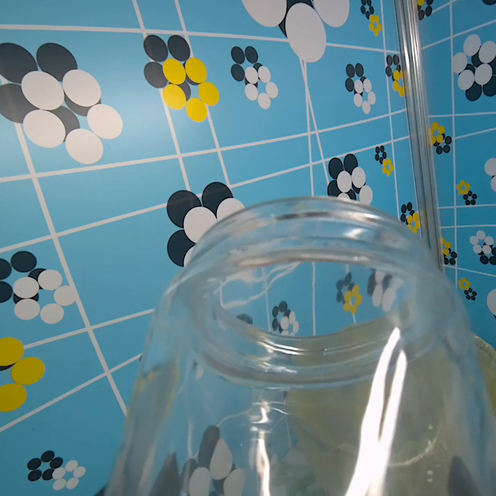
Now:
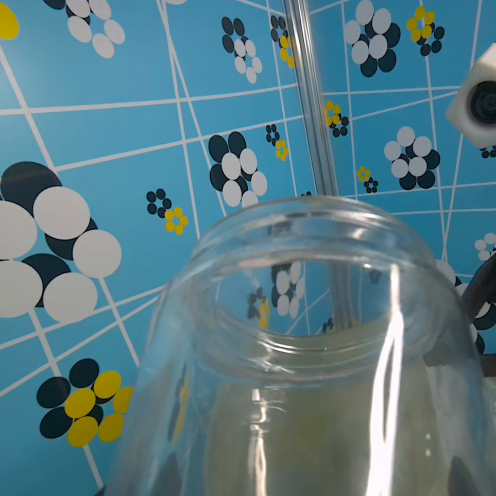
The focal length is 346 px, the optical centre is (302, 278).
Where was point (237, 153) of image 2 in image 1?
[349, 171]
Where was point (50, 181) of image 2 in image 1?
[227, 194]
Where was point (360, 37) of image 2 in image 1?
[467, 67]
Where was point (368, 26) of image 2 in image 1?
[474, 56]
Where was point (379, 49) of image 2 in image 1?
[484, 76]
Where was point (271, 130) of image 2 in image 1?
[379, 150]
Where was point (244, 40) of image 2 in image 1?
[363, 80]
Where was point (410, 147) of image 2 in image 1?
out of view
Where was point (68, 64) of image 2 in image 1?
[242, 116]
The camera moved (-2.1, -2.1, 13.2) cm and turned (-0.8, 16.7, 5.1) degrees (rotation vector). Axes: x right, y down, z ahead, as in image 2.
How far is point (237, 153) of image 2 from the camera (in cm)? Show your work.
In image 1: (349, 171)
Lens distortion: small, but non-square pixels can throw off triangulation
Estimated depth ≈ 59.1 cm
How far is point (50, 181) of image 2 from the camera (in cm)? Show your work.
In image 1: (227, 194)
Lens distortion: small, but non-square pixels can throw off triangulation
Estimated depth ≈ 37.5 cm
